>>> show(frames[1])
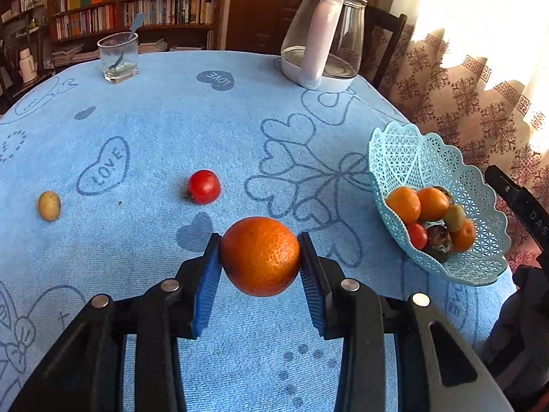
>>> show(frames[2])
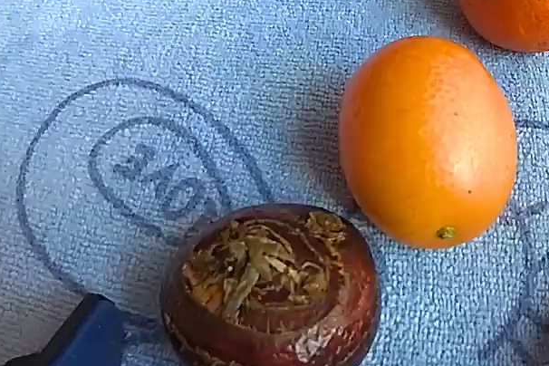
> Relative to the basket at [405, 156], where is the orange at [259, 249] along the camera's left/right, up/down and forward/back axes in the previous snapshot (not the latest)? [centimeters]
18.8cm left; 5.6cm down; 17.3cm back.
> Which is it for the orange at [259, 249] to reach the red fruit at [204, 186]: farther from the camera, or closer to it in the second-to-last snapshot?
Farther.
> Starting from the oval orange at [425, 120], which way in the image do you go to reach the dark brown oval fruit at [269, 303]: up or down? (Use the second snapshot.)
Down.
